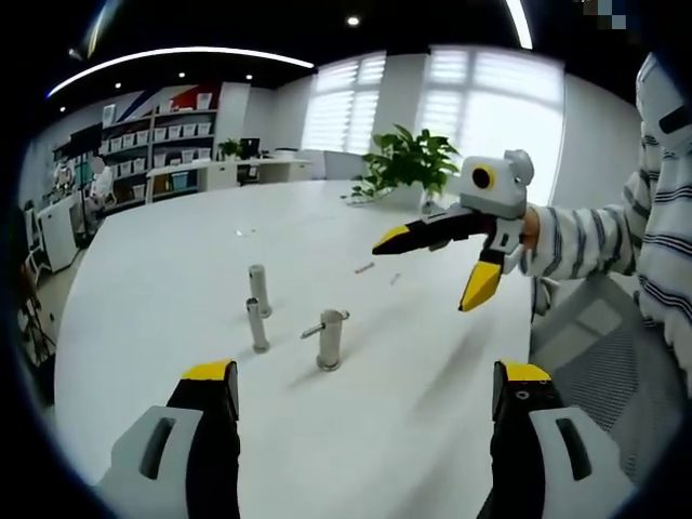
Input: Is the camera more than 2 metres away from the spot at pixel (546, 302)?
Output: No
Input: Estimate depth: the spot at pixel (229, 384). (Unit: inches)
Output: 3.1 inches
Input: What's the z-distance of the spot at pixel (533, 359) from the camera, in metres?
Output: 0.283 metres
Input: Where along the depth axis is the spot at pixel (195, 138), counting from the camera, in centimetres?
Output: 315.5 centimetres
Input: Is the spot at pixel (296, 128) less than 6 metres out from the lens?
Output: Yes
